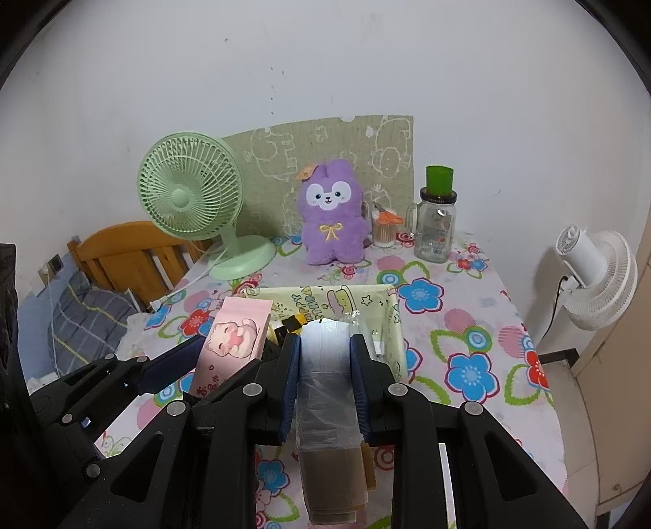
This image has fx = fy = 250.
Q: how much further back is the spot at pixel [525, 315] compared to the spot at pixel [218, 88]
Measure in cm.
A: ~26.0 centimeters
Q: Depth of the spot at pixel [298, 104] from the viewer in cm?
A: ~44.4 centimeters
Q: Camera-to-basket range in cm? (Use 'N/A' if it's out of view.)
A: ~23.9 centimeters
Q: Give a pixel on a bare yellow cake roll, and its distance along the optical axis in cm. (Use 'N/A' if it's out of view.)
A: N/A
